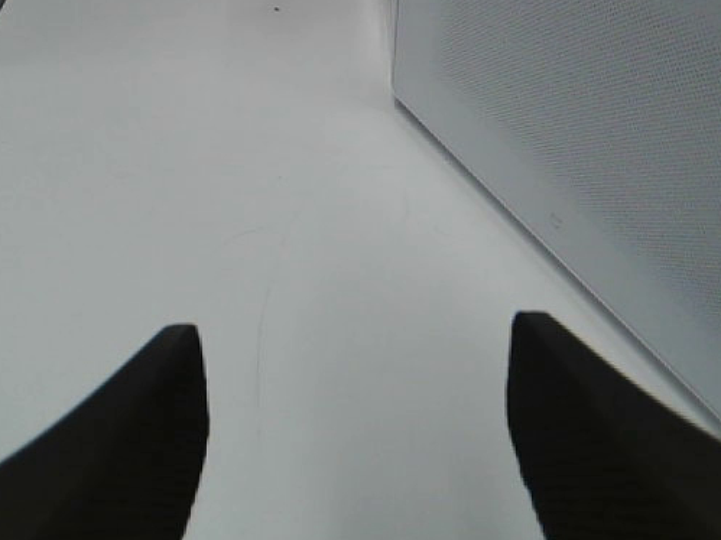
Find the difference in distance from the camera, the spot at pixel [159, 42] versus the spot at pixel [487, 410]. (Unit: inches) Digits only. 8.1
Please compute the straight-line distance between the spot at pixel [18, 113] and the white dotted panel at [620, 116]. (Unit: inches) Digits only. 16.7
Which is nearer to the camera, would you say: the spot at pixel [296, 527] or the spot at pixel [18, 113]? spot at pixel [296, 527]
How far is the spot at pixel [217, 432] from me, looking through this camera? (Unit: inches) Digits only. 14.5
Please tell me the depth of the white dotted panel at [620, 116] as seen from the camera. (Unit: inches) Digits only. 13.2
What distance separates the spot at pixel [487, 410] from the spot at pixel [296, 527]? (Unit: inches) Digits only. 4.4
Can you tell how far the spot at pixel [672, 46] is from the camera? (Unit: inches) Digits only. 11.5
